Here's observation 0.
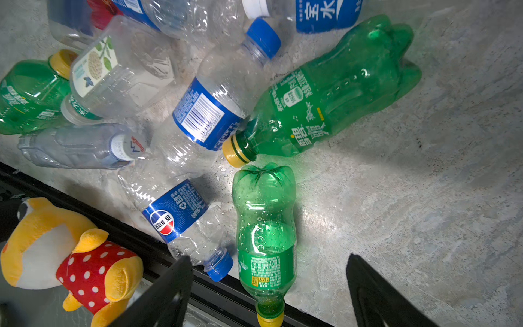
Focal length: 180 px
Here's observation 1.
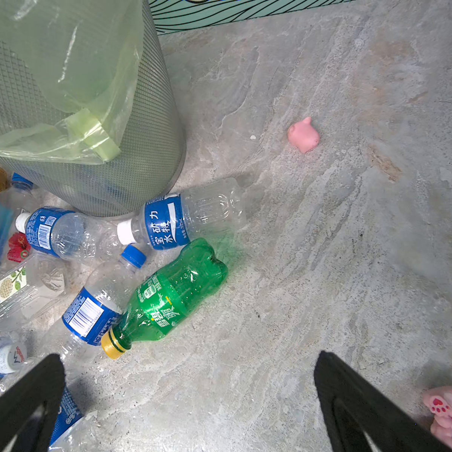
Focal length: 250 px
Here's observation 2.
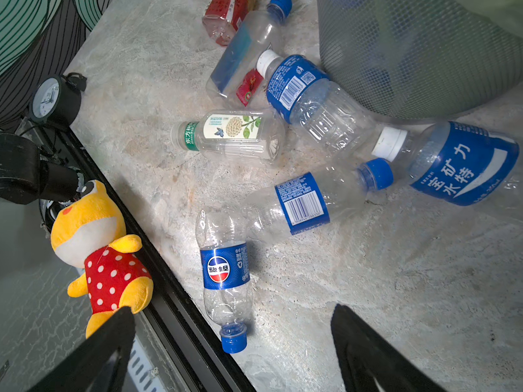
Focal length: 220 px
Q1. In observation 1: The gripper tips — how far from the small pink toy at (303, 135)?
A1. 0.33 meters

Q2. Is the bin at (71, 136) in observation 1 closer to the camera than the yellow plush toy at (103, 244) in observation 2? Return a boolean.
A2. true

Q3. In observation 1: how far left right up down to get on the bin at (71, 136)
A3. 0.09 meters to the left, 0.05 meters up

